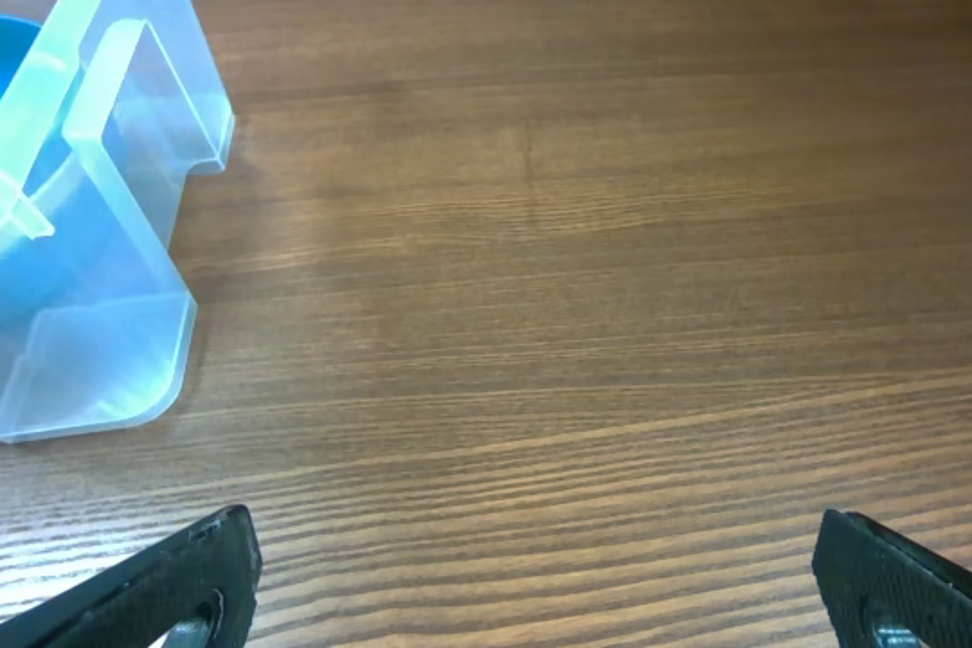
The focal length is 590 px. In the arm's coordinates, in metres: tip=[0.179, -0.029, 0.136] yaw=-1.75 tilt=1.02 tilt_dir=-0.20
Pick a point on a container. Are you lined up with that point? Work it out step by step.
Container: at (107, 110)
Going straight down, the gripper lands at: (538, 636)
Gap right in the picture ≈ -0.177 m
Gap up in the picture ≈ 0.176 m
Picture right, in the arm's axes = (cos(yaw), sin(yaw)) = (cos(-1.75), sin(-1.75)) = (-0.178, -0.984)
Picture up, in the arm's axes = (-sin(yaw), cos(yaw)) = (0.984, -0.178)
Move = gap right · picture right + gap up · picture up = -0.177 · (-0.178, -0.984) + 0.176 · (0.984, -0.178) = (0.205, 0.143) m
Target = tip + move = (0.179, -0.029) + (0.205, 0.143) = (0.384, 0.114) m
Distance to move = √(0.205² + 0.143²) = 0.250 m
Lined up (within 0.02 m)? 0.250 ≥ 0.02, so no
